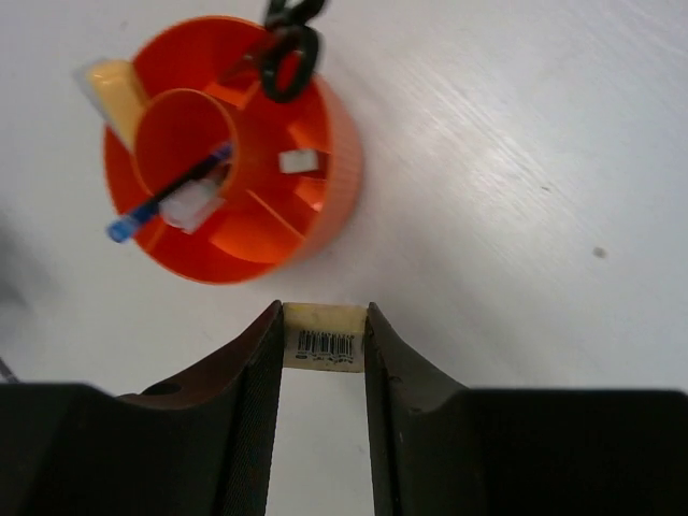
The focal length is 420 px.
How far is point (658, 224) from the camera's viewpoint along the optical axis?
26.5 cm

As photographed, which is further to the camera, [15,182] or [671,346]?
[15,182]

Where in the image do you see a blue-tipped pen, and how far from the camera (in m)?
[161,202], 0.195 m

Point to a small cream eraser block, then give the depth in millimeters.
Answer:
(325, 345), 139 millimeters

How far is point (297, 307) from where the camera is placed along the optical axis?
0.467ft

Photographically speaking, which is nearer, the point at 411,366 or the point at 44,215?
the point at 411,366

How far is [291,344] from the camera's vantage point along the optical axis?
13.8 cm

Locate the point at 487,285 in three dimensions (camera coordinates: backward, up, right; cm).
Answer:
(-29.9, -1.5, 10.2)

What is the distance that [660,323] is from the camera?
273mm

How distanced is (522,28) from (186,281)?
0.318 metres

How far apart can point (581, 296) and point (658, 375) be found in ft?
0.237

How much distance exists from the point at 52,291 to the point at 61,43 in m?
0.229

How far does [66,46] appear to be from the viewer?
0.365 meters

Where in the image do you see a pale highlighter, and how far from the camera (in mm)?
[115,90], 216 mm

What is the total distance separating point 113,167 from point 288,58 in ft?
0.426

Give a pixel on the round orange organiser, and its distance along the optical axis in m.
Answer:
[342,151], 0.227 m

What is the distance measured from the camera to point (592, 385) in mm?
289

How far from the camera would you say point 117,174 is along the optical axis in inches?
10.17

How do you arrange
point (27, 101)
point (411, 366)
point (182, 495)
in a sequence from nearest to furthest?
point (182, 495) → point (411, 366) → point (27, 101)

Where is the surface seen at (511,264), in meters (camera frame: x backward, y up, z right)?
(-0.293, 0.000, 0.116)

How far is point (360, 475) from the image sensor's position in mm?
348
